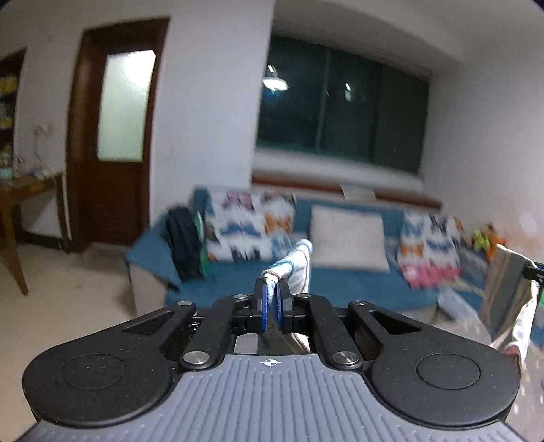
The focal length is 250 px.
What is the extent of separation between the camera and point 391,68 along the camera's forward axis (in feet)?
7.424

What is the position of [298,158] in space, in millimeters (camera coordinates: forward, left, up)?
(2321, -253, 630)

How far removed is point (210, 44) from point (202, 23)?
205 millimetres

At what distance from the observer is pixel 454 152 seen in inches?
81.58

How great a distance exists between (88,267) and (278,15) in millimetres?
2762

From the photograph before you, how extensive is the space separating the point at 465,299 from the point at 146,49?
10.282ft

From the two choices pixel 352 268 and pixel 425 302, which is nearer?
pixel 425 302

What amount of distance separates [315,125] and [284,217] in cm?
126.1

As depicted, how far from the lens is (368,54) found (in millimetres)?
2177

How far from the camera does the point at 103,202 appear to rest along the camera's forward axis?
198.5 cm

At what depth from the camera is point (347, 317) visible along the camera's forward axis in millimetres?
92

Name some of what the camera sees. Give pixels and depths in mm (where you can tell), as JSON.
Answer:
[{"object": "plain white pillow", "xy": [348, 238], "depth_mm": 1728}, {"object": "ceiling lamp", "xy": [274, 81], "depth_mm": 2218}, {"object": "dark wooden door", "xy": [112, 149], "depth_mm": 1880}, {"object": "striped garment", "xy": [299, 261]}, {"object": "blue sofa", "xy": [340, 285], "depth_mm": 1420}, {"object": "dark backpack", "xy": [183, 245], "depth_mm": 1194}]

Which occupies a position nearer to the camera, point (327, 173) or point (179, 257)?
point (179, 257)

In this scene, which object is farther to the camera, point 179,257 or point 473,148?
point 473,148

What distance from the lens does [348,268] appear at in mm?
1627

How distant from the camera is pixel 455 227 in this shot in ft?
5.776

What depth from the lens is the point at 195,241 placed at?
123.4 cm

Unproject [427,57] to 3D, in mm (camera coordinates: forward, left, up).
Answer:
(1905, -1692, 1814)
